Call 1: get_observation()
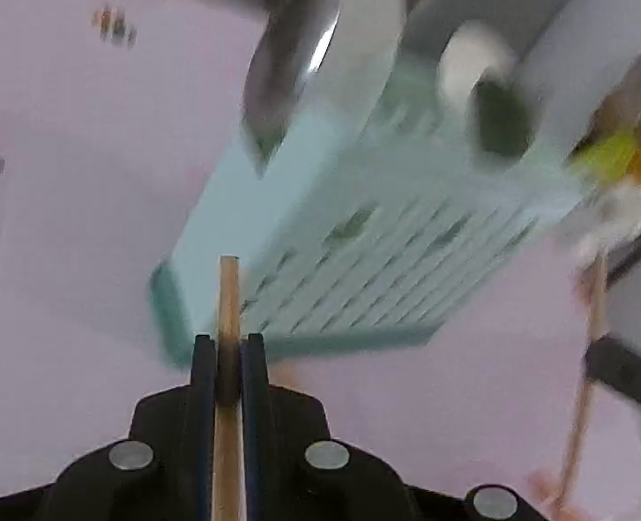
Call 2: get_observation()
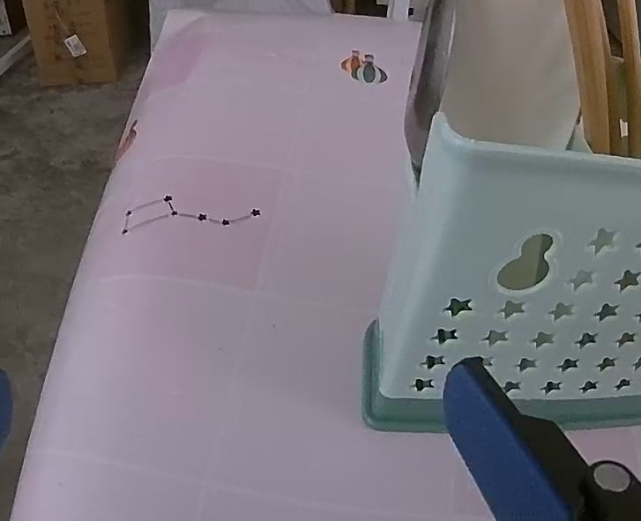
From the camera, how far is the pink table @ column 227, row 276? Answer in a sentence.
From the viewpoint of this photo, the pink table @ column 227, row 276 is 27.8cm away.

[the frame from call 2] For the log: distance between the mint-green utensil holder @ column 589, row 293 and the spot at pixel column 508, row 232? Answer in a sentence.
Measured in 3D, the distance from the mint-green utensil holder @ column 589, row 293 to the spot at pixel column 508, row 232 is 4.6cm.

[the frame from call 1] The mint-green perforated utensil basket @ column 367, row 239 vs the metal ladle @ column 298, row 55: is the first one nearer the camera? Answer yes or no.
No.

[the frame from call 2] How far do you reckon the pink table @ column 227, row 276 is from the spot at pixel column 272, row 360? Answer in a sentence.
The segment joining the pink table @ column 227, row 276 and the spot at pixel column 272, row 360 has a length of 5.6cm.

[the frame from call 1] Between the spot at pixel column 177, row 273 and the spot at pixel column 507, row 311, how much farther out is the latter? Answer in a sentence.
The spot at pixel column 507, row 311 sits deeper in the scene than the spot at pixel column 177, row 273, by 19.4cm.

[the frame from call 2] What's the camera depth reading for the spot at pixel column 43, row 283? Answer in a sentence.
The spot at pixel column 43, row 283 has a depth from the camera of 85.5cm.

